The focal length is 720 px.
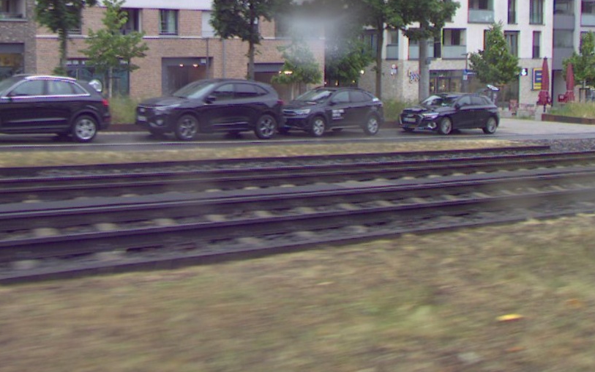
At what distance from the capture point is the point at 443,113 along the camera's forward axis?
26581 millimetres

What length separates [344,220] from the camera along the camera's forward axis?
7263mm

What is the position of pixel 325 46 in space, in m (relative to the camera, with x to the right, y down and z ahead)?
(1.96, -9.66, 52.34)

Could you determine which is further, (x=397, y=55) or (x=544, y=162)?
(x=397, y=55)

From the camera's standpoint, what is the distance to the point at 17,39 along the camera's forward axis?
36.8m

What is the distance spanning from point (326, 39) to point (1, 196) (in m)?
46.6

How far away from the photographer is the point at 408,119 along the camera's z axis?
2661cm

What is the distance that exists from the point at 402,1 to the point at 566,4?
4996 cm

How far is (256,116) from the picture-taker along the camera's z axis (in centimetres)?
2088

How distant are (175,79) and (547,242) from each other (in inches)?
1745

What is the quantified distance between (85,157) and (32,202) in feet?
13.4

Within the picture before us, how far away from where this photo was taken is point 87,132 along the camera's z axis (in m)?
17.6

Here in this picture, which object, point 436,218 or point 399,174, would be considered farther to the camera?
point 399,174

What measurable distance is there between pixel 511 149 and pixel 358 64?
37.1 meters

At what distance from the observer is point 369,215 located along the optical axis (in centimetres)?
768

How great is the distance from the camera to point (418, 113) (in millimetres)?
26356

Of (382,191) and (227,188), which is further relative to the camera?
(382,191)

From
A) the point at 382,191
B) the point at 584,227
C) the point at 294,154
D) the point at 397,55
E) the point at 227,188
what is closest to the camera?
the point at 584,227

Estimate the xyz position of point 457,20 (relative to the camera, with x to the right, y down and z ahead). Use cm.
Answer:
(1277, -1301, 6017)

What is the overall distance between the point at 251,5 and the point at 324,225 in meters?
17.9

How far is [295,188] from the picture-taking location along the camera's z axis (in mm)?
9913

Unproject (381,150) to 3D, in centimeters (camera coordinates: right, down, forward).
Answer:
(174, -75, 1590)

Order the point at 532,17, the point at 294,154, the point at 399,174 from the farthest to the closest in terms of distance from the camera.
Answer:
the point at 532,17, the point at 294,154, the point at 399,174
